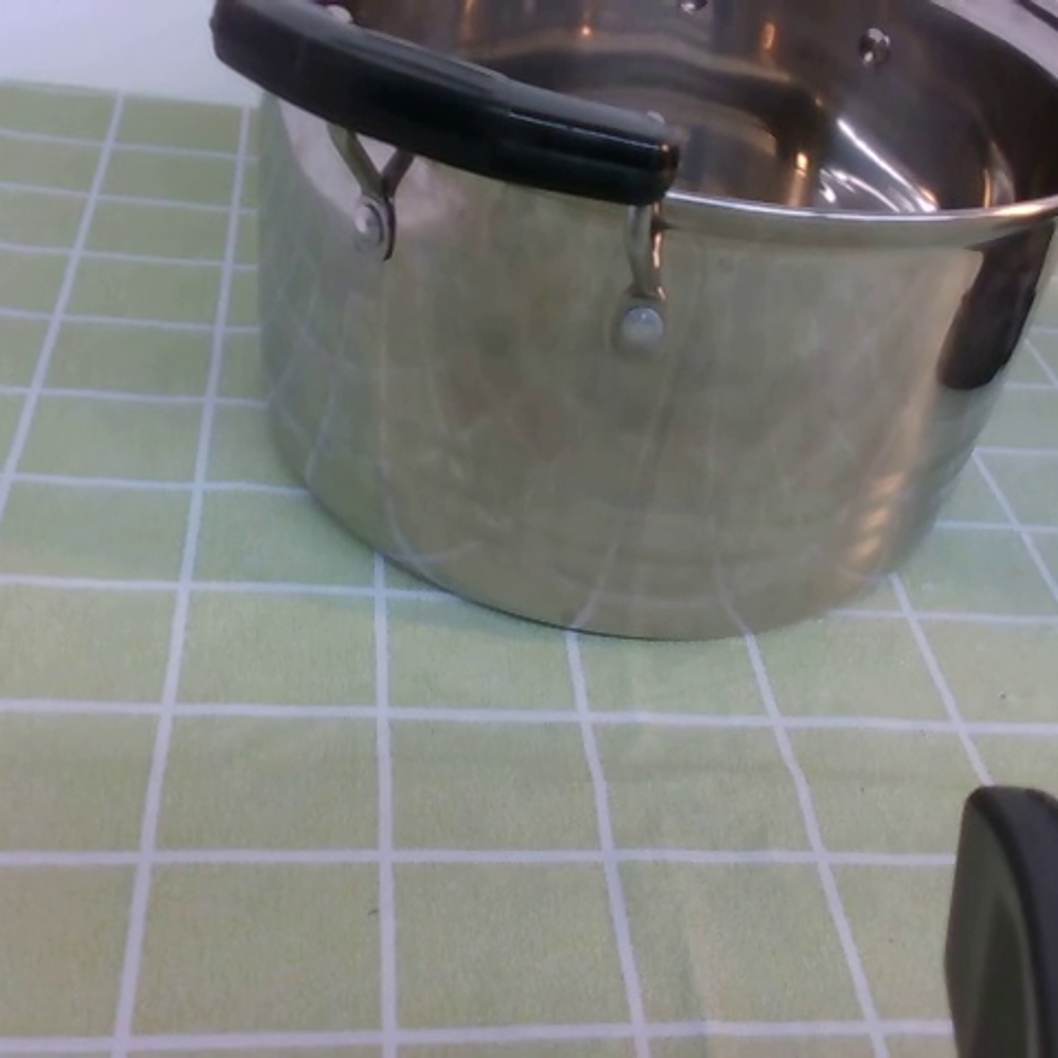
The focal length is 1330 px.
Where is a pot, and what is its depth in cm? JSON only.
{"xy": [686, 331], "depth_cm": 27.2}
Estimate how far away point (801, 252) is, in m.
0.259
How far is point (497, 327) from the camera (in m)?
0.277
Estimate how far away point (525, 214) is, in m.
0.251
